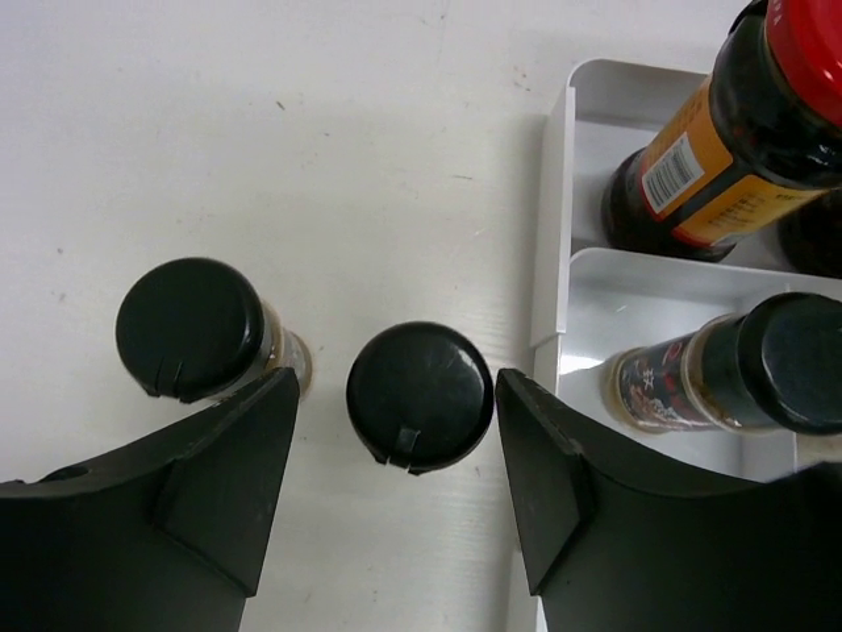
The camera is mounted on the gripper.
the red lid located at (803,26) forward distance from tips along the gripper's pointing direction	60 millimeters.
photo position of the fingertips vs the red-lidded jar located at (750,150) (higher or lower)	Lower.
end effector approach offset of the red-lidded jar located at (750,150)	61 millimeters.
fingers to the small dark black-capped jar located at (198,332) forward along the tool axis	6 millimeters.
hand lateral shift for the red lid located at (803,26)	106 millimeters to the right.
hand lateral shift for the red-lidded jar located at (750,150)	112 millimeters to the right.
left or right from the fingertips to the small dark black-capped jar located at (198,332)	Left.
